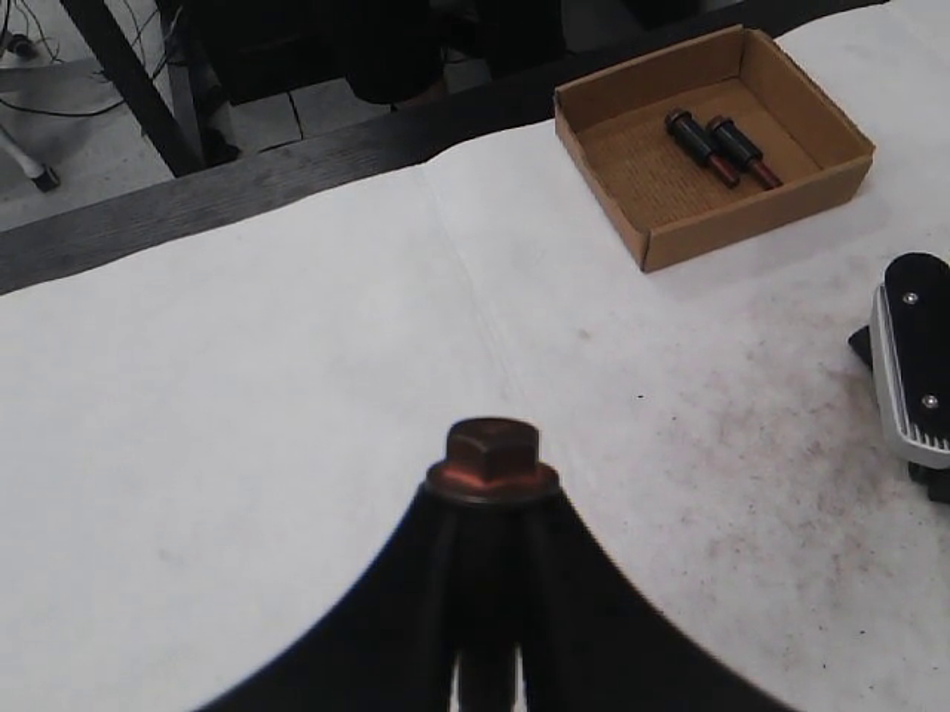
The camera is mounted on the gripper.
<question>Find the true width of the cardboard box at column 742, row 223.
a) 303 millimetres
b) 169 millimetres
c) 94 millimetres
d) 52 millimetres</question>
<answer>b</answer>
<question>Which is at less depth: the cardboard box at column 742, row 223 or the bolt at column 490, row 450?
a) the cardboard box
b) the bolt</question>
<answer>b</answer>
